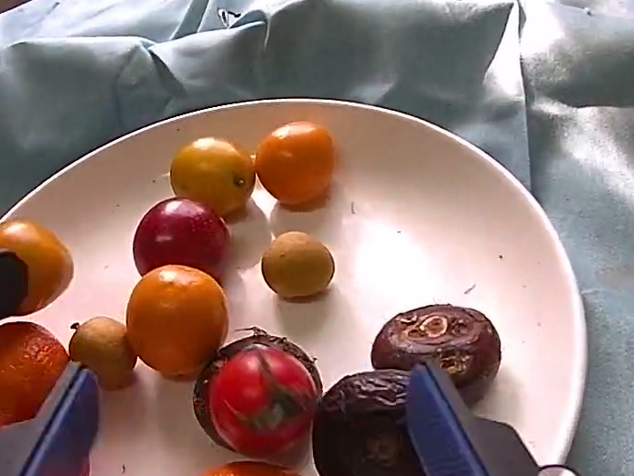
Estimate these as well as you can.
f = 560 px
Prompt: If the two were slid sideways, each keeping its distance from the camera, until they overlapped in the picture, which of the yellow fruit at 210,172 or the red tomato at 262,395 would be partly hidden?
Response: The yellow fruit.

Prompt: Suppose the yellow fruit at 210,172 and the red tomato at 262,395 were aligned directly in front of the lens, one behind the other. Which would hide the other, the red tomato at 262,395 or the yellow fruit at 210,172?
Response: The red tomato.

